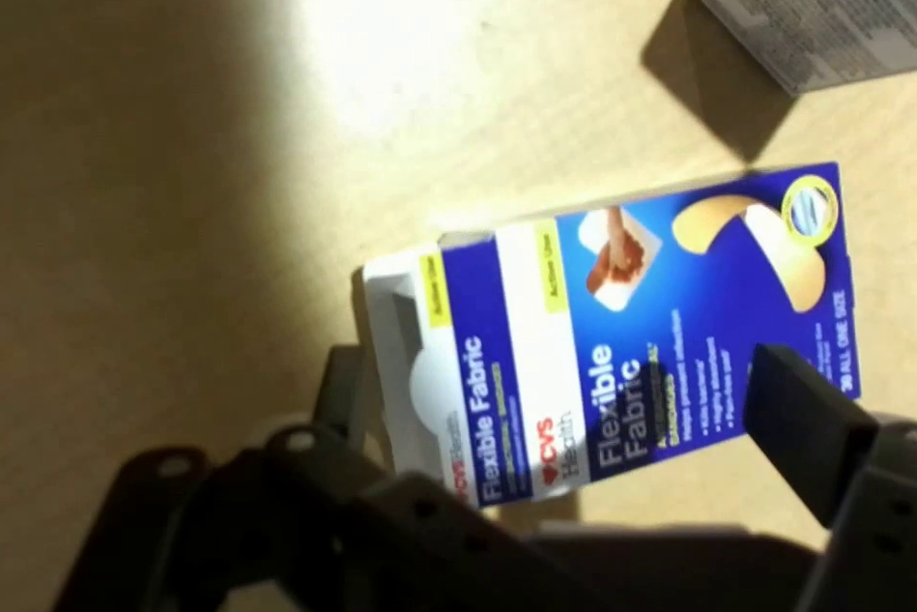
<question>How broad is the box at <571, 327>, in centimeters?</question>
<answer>Approx. 7 centimeters</answer>
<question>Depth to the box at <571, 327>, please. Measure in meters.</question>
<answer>Approx. 0.18 meters</answer>
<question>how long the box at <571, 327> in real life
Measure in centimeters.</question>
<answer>Approx. 14 centimeters</answer>
